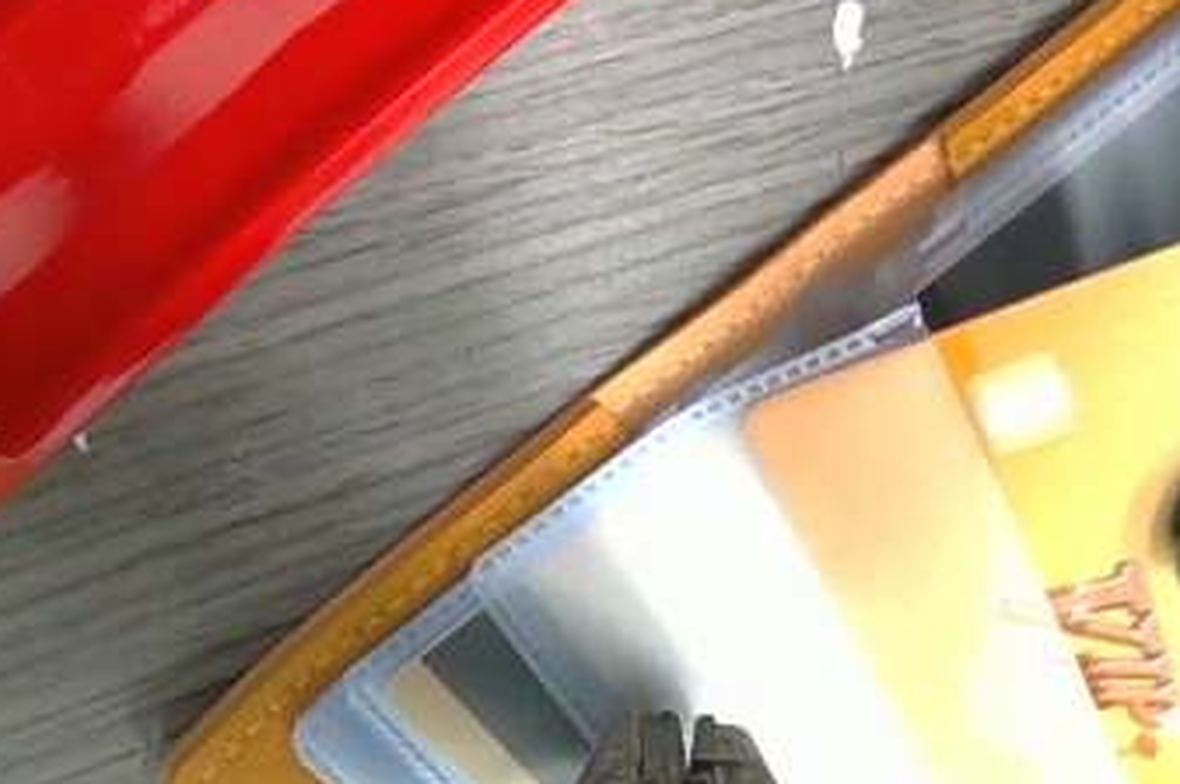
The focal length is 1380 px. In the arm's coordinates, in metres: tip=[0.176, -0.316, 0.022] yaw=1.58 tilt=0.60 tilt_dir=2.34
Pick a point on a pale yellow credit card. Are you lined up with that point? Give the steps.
Pale yellow credit card: at (1108, 386)
Going straight down, the gripper lands at: (638, 698)
Error right in the picture ≈ 0.040 m
Error up in the picture ≈ 0.040 m
Picture right, in the arm's axes = (cos(yaw), sin(yaw)) = (cos(1.58), sin(1.58)) = (-0.009, 1.000)
Picture up, in the arm's axes = (-sin(yaw), cos(yaw)) = (-1.000, -0.009)
Move = error right × picture right + error up × picture up = 0.040 × (-0.009, 1.000) + 0.040 × (-1.000, -0.009) = (-0.040, 0.040) m
Target = tip + move = (0.176, -0.316) + (-0.040, 0.040) = (0.136, -0.276) m
Distance to move = √((-0.040)² + 0.040²) = 0.057 m
Lined up (within 0.02 m)? 0.057 ≥ 0.02, so no
